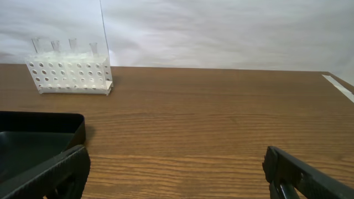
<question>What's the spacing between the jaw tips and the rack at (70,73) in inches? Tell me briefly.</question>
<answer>approx 16.9 in</answer>
